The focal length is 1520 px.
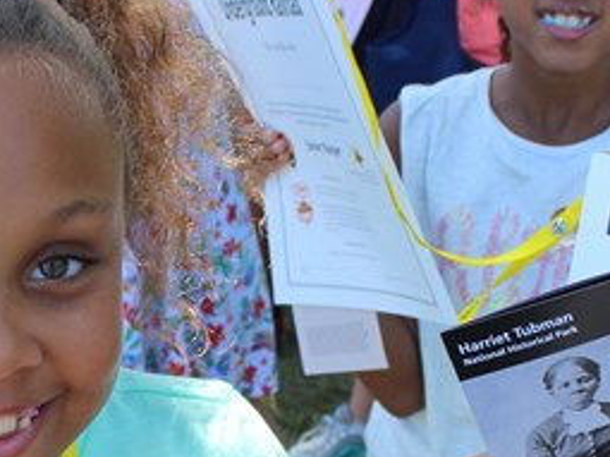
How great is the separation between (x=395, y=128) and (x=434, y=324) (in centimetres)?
31

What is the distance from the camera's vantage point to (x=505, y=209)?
2.09 metres

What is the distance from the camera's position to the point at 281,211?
200cm

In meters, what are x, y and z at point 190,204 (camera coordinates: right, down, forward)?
(-0.12, -0.02, 1.60)

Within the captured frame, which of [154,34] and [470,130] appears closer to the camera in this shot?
[154,34]

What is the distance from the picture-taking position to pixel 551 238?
1744 mm

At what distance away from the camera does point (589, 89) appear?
7.13ft

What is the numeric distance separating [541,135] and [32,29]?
41.7 inches

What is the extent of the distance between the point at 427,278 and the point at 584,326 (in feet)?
2.31

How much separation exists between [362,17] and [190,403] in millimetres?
2518

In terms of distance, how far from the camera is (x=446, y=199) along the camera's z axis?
2.14 metres

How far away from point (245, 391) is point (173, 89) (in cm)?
171

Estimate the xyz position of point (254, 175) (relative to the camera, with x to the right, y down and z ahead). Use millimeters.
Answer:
(-66, -69, 2002)

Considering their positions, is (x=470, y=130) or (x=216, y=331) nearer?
(x=470, y=130)

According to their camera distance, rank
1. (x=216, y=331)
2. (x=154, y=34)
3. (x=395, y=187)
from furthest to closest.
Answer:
1. (x=216, y=331)
2. (x=395, y=187)
3. (x=154, y=34)

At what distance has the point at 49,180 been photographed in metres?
1.19

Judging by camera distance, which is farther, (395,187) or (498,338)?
(395,187)

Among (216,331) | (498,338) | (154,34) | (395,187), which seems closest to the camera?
(498,338)

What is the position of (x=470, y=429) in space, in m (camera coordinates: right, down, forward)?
(0.23, 0.28, 2.10)

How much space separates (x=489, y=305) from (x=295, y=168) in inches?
12.8

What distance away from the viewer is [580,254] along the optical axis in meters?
1.31

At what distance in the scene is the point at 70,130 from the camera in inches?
48.0

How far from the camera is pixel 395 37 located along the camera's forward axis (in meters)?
3.79
